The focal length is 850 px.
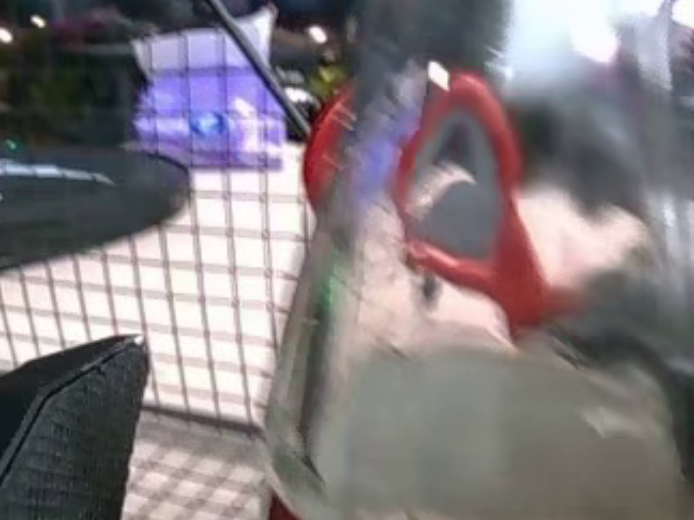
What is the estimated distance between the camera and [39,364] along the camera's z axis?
0.274 ft

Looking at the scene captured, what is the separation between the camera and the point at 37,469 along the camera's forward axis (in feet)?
0.230

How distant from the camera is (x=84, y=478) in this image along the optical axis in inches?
3.12

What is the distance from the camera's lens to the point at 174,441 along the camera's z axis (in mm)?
293

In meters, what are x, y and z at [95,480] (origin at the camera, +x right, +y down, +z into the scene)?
(-0.024, 0.022, 0.082)

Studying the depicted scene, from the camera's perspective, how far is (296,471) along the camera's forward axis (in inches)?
3.27

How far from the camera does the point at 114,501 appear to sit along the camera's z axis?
8.6 centimetres

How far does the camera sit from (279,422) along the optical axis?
3.45 inches

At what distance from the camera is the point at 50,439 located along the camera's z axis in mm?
73

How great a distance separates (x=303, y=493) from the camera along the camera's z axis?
0.082 metres

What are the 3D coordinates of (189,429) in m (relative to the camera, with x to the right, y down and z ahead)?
(-0.056, 0.061, 0.302)
